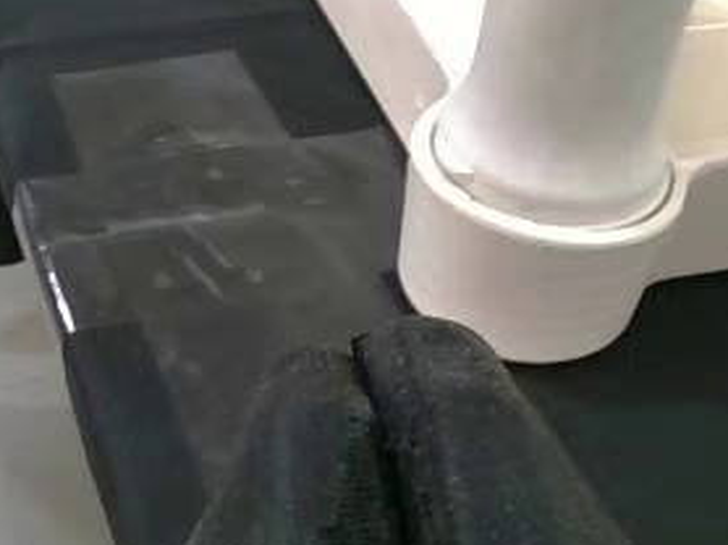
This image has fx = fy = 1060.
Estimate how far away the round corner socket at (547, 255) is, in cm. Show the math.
Actual span ≈ 4.7 cm
Endpoints: (404, 208), (645, 288)
Apparent span = √((645 - 404)² + (288 - 208)²) = 254 px
Distance = focal length × actual span / apparent span = 1060 × 4.7 / 254 = 19.6 cm
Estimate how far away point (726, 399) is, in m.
0.203
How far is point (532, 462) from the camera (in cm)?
7.2
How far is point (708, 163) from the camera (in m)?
0.202
